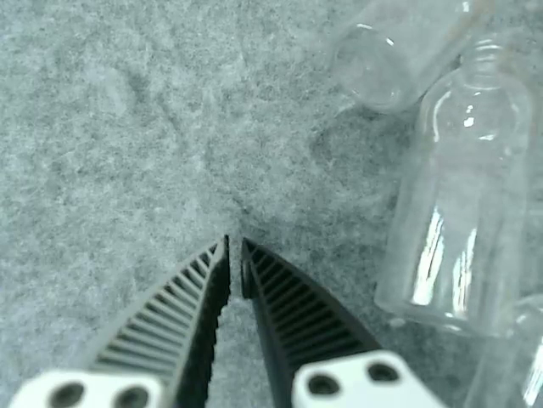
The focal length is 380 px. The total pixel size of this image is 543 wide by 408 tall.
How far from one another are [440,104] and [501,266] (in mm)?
66

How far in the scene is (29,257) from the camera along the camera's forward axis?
0.147 metres

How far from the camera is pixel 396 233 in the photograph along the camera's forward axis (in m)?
0.144

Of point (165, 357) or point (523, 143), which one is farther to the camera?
point (523, 143)

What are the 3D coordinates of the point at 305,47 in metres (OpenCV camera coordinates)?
(0.014, -0.067, 0.160)

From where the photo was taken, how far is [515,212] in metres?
0.143

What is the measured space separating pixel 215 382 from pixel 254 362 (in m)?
0.015

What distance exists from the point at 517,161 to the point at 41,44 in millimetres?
200

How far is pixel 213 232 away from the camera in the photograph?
146 mm

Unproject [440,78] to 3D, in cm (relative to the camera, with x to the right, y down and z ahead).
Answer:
(6.9, -5.3, 15.6)

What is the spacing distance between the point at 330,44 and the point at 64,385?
148 millimetres

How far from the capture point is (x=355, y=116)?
0.503 feet

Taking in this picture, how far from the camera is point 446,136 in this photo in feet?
0.487

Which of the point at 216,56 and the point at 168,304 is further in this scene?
the point at 216,56

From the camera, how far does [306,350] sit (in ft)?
0.281

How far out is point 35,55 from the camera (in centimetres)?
16.4

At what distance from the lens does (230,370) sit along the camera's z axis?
13.6 cm

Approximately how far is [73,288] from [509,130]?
0.176 meters

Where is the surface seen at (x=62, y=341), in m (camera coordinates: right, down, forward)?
(-0.076, 0.048, 0.140)

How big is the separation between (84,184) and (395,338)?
5.21 inches

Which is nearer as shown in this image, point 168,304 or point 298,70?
point 168,304
